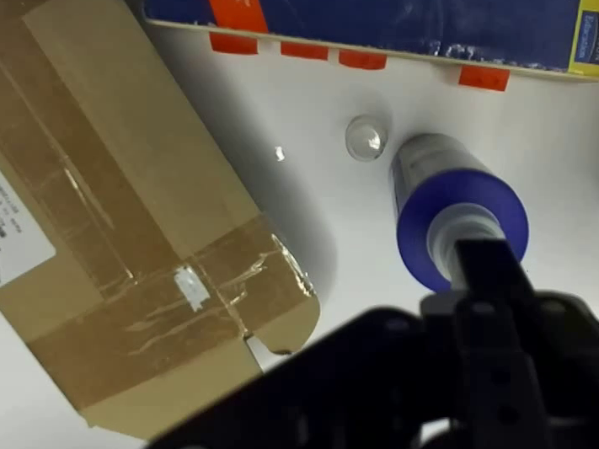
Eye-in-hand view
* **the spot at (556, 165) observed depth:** 35 centimetres
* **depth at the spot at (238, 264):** 32 centimetres
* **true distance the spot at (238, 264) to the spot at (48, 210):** 10 centimetres
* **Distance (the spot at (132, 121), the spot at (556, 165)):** 24 centimetres
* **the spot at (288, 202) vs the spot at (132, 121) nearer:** The spot at (132, 121)
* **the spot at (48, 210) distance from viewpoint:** 33 centimetres
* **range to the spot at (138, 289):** 33 centimetres
